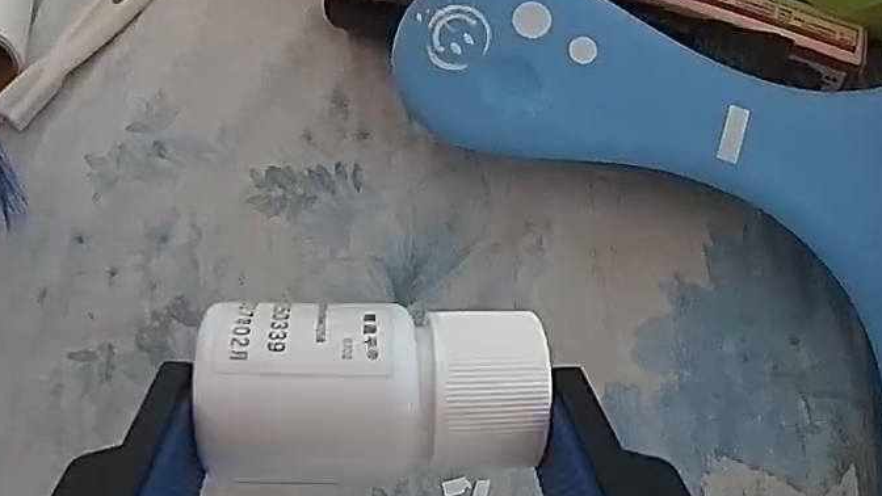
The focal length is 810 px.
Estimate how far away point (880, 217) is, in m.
0.19
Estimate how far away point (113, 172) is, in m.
0.27
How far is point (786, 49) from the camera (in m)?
0.22
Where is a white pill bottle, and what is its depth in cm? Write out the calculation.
Position in the image: (365, 391)
Edge pixels: (192, 393), (551, 393)
Size in pixels = 551 - 192 = 359 px
Real size ~ 5.0 cm
Distance = focal length * real size / size in pixels = 810 * 5.0 / 359 = 11.3 cm
